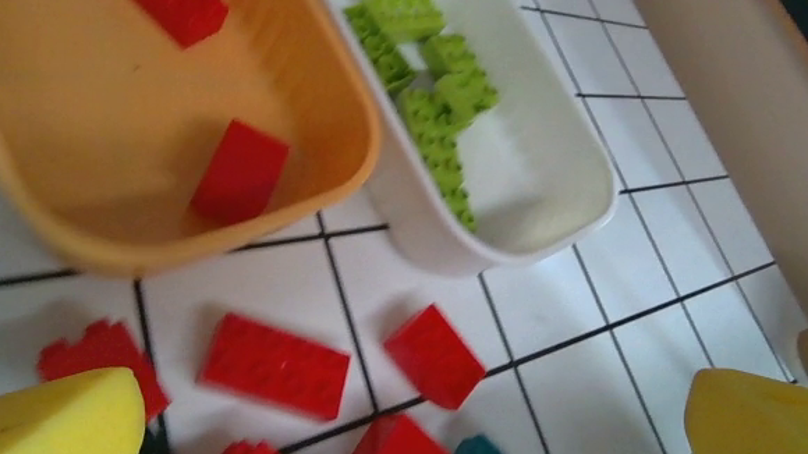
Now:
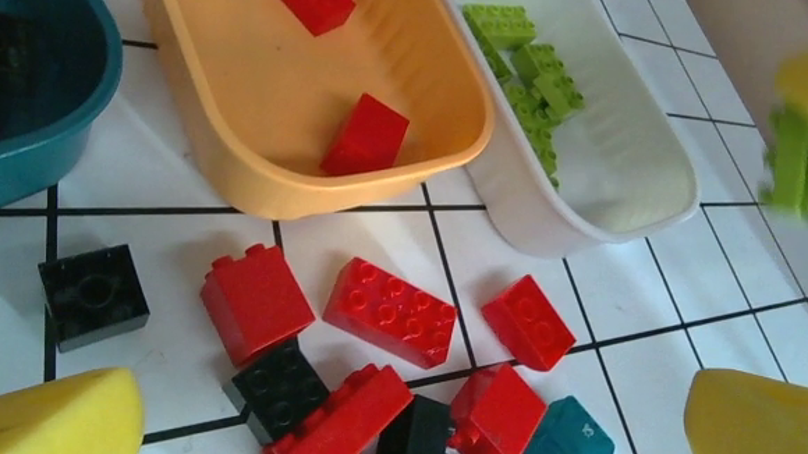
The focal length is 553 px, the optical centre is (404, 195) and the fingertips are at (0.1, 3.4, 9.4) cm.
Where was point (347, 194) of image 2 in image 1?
[210, 251]
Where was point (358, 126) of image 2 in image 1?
[225, 162]
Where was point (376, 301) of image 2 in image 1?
[253, 362]
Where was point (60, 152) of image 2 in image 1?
out of view
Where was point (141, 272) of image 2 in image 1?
out of view
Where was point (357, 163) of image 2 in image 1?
[227, 204]
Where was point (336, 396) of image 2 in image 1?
out of view
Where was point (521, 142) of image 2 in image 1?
[414, 163]
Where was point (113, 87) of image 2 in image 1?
out of view
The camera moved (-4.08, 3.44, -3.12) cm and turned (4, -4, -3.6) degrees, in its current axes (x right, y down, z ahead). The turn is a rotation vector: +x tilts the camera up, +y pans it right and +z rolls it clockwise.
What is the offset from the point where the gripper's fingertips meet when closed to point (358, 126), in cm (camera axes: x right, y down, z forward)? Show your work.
Same point in image 1: (225, 162)
Lens distortion: small
With the camera's turn undone = (225, 162) rotated by (-4, 4, 3.6) degrees = (268, 191)
Shift in x = 268 - 358 = -90 px
Pixels from centre = 268 - 404 = -136 px
Depth = (focal length * move right - pixels from centre * move ahead) / shift = (553 * (-4.08) - (-136) * (-3.12)) / (-90) = (-2256.24 - 424.32) / (-90) = -2680.56 / (-90) = 29.8 cm
Right of the camera = (x - centre x) * depth / focal length = (358 - 404) * 29.8 / 553 = -2.5 cm
Down from the camera = (y - centre y) * depth / focal length = (126 - 195) * 29.8 / 553 = -3.7 cm
From the fingertips = (right, down, depth) - fingertips = (-2.5, -3.7, 29.8) - (0.1, 3.4, 9.4) = (-2.6, -7.1, 20.4) cm
Would the fingertips close on that exact spot? no
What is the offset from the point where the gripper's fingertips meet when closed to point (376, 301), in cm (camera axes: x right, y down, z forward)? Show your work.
Same point in image 1: (253, 362)
Lens distortion: small
With the camera's turn undone = (253, 362) rotated by (-4, 4, 3.6) degrees = (279, 393)
Shift in x = 279 - 376 = -97 px
Pixels from centre = 279 - 404 = -125 px
Depth = (focal length * move right - pixels from centre * move ahead) / shift = (553 * (-4.08) - (-125) * (-3.12)) / (-97) = (-2256.24 - 390) / (-97) = -2646.24 / (-97) = 27.3 cm
Right of the camera = (x - centre x) * depth / focal length = (376 - 404) * 27.3 / 553 = -1.4 cm
Down from the camera = (y - centre y) * depth / focal length = (301 - 195) * 27.3 / 553 = 5.2 cm
From the fingertips = (right, down, depth) - fingertips = (-1.4, 5.2, 27.3) - (0.1, 3.4, 9.4) = (-1.5, 1.8, 17.9) cm
Would the fingertips close on that exact spot? no
